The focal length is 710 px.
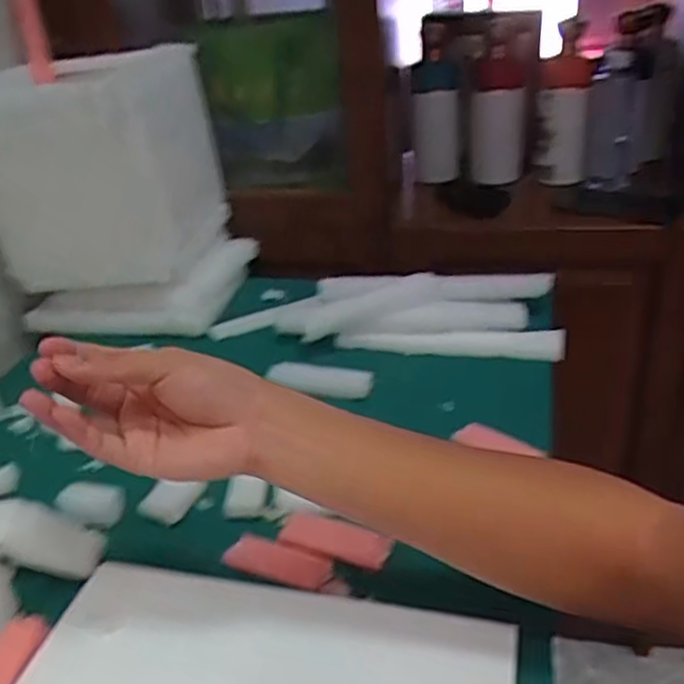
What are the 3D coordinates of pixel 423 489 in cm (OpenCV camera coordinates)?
(4.6, 8.2, 39.5)

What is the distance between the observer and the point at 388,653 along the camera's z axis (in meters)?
0.440

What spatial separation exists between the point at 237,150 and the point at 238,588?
0.640 metres

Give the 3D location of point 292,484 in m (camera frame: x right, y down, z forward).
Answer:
(-0.027, 0.079, 0.395)

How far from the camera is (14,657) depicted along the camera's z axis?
45.4cm

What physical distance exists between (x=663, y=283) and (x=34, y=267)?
761 mm

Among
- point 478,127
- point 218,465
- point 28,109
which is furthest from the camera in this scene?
point 478,127

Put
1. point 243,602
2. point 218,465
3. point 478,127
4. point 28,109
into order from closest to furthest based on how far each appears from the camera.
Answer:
point 218,465 → point 243,602 → point 28,109 → point 478,127

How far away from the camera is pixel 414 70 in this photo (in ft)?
3.115

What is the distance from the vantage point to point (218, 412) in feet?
1.269

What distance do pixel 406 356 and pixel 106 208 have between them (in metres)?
0.368

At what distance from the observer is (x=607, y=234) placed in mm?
879

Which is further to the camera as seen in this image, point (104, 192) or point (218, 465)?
point (104, 192)

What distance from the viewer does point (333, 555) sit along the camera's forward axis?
51.4 centimetres

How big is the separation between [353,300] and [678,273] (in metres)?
0.426

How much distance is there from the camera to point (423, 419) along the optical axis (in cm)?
75.7

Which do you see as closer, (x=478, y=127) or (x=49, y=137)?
(x=49, y=137)

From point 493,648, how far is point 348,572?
0.114 metres

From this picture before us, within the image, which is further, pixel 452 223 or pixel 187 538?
pixel 452 223

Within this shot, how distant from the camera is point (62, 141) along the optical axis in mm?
749

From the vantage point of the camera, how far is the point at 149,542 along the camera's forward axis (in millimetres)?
565

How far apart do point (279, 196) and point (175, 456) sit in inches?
23.55

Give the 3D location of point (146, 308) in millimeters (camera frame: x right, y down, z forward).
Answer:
(-228, -39, 828)
